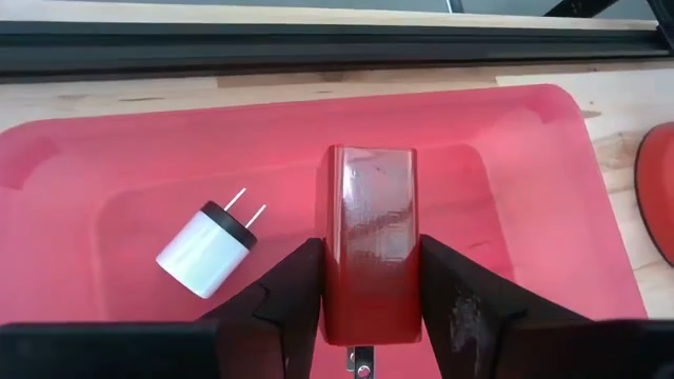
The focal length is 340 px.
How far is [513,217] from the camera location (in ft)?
0.775

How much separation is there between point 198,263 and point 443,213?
0.152 m

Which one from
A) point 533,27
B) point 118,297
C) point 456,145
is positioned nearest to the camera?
point 118,297

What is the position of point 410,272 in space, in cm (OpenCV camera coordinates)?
(2.0, 2.2, 9.5)

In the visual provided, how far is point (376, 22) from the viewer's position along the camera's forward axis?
0.749 feet

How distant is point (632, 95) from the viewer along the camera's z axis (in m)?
0.313

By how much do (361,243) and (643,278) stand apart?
304mm

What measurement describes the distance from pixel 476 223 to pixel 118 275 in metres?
0.211

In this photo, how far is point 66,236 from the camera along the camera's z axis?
0.521 ft

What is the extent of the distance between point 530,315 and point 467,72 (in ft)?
0.767

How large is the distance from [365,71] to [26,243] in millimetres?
205

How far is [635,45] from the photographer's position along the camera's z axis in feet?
1.006

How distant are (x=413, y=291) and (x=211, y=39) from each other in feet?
0.551

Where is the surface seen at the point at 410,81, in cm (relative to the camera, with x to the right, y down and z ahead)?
(4.9, -7.7, 23.6)

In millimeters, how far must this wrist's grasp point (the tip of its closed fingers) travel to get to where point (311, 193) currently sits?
95

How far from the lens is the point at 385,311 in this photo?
92 mm

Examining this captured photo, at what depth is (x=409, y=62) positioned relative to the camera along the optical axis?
0.747 feet

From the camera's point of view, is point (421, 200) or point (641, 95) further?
point (641, 95)

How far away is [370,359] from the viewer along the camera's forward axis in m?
0.096

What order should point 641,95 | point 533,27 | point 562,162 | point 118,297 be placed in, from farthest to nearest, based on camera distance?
point 641,95 > point 533,27 > point 562,162 > point 118,297

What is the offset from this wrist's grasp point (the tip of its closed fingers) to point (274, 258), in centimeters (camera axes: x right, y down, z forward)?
(-4.6, 1.6, 7.6)

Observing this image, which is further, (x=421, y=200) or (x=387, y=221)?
(x=421, y=200)

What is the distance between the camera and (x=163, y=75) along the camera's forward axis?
0.610 ft

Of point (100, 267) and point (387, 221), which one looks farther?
point (100, 267)

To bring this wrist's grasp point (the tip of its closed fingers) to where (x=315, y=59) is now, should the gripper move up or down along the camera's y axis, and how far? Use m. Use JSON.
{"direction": "up", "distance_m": 0.098}

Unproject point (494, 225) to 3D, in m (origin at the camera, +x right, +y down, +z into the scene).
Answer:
(0.107, 0.023, 0.235)

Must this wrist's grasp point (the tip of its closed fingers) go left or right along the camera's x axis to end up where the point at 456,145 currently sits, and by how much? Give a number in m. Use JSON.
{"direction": "right", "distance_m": 0.071}
